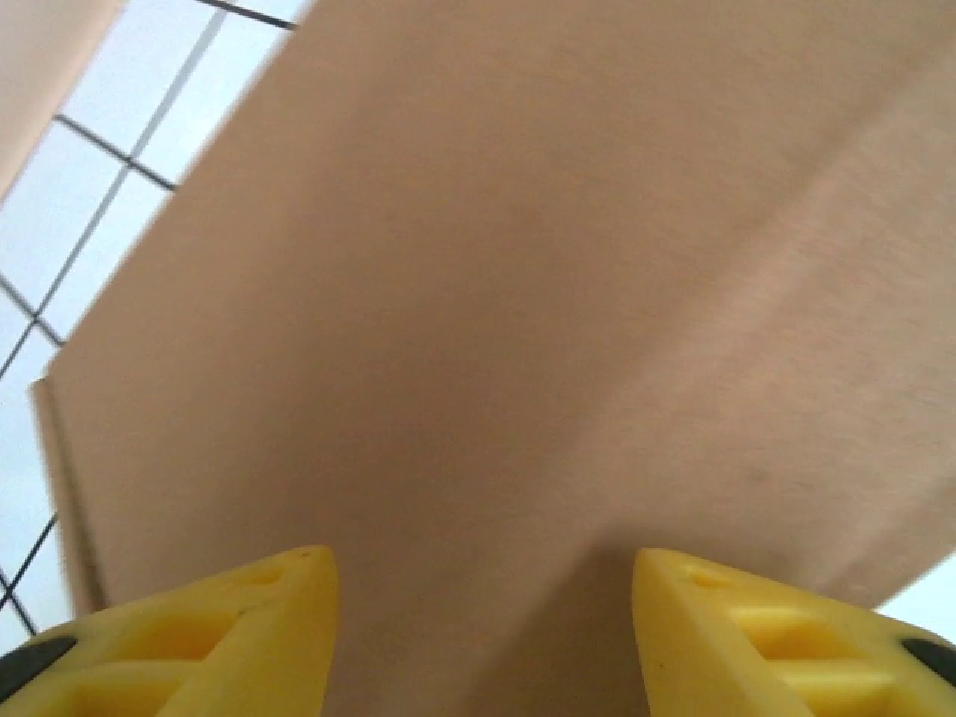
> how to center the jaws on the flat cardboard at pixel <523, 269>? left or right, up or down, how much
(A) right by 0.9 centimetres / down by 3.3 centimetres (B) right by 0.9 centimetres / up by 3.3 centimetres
(B) right by 0.9 centimetres / up by 3.3 centimetres
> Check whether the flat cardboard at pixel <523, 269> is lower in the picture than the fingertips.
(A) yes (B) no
(B) no
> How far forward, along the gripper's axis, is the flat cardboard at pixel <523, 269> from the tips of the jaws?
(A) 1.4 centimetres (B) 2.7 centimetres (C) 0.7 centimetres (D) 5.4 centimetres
(D) 5.4 centimetres
